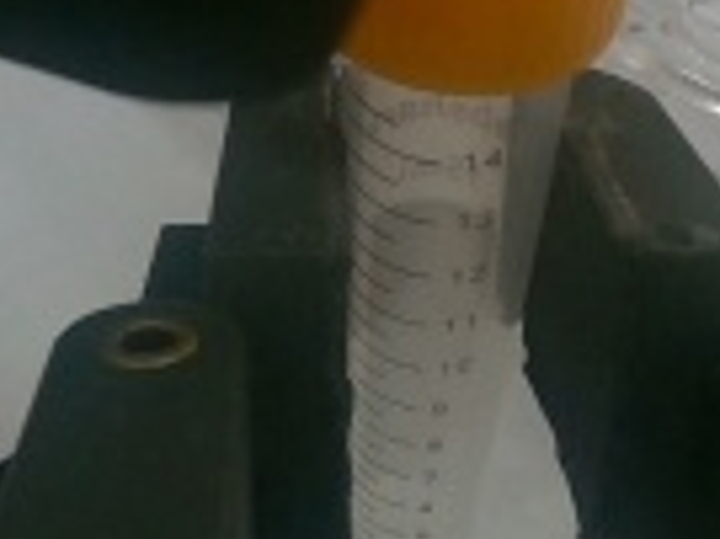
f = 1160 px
The tube at 429,312 lies at roughly 8.3 cm from the camera.
The range from the camera to point 637,504 is 8.3 cm.
The depth of point 690,56 is 15.9 cm.
The estimated depth of point 594,45 from the camera is 6.3 cm.
The camera is separated from point 402,104 by 6.8 cm.
From the lens, point 637,424 is about 8.0 cm away.
Going straight from point 402,104 to the tube at 429,312 covers 2.0 cm.
